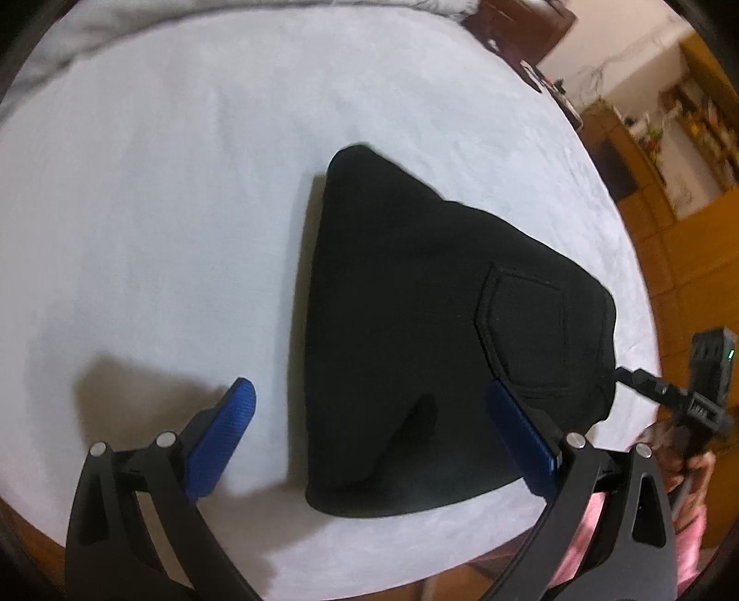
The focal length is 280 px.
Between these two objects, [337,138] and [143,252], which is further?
[337,138]

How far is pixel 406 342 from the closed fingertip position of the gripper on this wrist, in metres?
0.024

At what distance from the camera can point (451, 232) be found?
164mm

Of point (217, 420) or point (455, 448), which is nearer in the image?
point (217, 420)

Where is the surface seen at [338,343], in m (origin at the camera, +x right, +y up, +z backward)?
(-0.017, -0.019, -0.135)

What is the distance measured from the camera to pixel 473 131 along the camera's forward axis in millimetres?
349

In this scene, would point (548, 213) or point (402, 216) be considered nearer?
point (402, 216)

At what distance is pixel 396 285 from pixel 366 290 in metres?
0.016

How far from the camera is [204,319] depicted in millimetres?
139

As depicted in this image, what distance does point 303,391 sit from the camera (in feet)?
0.503

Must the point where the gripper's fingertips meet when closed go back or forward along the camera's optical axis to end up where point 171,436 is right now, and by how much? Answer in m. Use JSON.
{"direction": "back", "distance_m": 0.072}

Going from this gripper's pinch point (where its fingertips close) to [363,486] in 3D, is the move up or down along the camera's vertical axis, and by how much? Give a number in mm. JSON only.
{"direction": "down", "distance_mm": 47}

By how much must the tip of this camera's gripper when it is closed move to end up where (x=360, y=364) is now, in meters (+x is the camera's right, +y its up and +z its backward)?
(-0.006, 0.007, -0.001)

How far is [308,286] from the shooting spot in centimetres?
17.2

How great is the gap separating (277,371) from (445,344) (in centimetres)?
9.3

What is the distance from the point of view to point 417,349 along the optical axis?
0.139m

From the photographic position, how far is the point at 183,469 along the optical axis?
50 mm

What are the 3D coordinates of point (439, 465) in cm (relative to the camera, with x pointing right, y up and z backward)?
(3.2, -7.8, -12.0)

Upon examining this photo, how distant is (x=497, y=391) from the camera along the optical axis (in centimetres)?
9.3

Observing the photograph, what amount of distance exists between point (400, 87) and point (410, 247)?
1.025 feet

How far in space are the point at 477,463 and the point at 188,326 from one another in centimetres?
17.5

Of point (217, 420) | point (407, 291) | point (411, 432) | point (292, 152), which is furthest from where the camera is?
point (292, 152)

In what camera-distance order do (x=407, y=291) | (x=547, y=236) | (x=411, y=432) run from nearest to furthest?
(x=411, y=432)
(x=407, y=291)
(x=547, y=236)

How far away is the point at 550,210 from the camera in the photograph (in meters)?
0.374

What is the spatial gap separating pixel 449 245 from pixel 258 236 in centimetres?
11.8

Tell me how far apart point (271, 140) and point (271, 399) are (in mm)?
193

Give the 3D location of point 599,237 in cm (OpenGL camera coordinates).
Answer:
(49.3, 14.6, -45.9)
